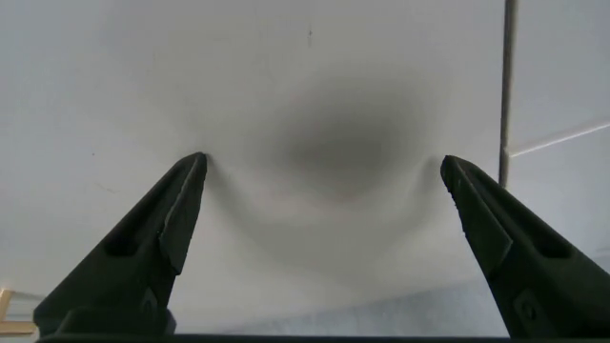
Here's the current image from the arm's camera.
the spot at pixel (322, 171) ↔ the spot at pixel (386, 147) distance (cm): 3.7
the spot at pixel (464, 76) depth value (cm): 12.9
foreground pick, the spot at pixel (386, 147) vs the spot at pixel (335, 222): spot at pixel (386, 147)
